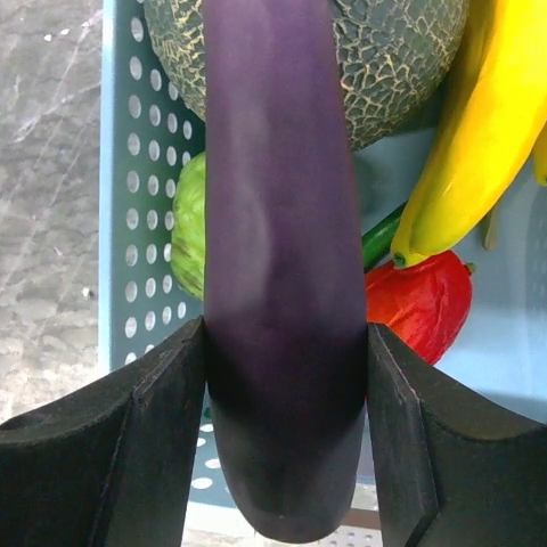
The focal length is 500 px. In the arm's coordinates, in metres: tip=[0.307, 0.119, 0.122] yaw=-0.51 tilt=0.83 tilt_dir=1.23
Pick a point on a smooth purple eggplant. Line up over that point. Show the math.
Smooth purple eggplant: pixel (284, 299)
Where the gripper would land: (289, 333)
Error right in the picture: about 0.005 m
Error up in the picture: about 0.014 m
Picture right, in the arm's axes = (cos(yaw), sin(yaw)) = (cos(-0.51), sin(-0.51)) = (0.873, -0.488)
Picture up, in the arm's axes = (-sin(yaw), cos(yaw)) = (0.488, 0.873)
Move = error right * picture right + error up * picture up = 0.005 * (0.873, -0.488) + 0.014 * (0.488, 0.873) = (0.011, 0.010) m
Target = tip + move = (0.307, 0.119) + (0.011, 0.010) = (0.318, 0.129) m
Length of the move = sqrt(0.011^2 + 0.010^2) = 0.015 m
Lined up to begin with (within 0.02 m)? 0.015 < 0.02, so yes
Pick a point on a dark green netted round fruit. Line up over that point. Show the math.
Dark green netted round fruit: pixel (398, 34)
Where the gripper would land: (289, 333)
Error right in the picture: about 0.031 m
Error up in the picture: about 0.090 m
Picture right, in the arm's axes = (cos(yaw), sin(yaw)) = (cos(-0.51), sin(-0.51)) = (0.873, -0.488)
Picture up, in the arm's axes = (-sin(yaw), cos(yaw)) = (0.488, 0.873)
Move = error right * picture right + error up * picture up = 0.031 * (0.873, -0.488) + 0.090 * (0.488, 0.873) = (0.071, 0.063) m
Target = tip + move = (0.307, 0.119) + (0.071, 0.063) = (0.378, 0.182) m
Length of the move = sqrt(0.071^2 + 0.063^2) = 0.095 m
Lined up to begin with (within 0.02 m)? 0.095 >= 0.02, so no
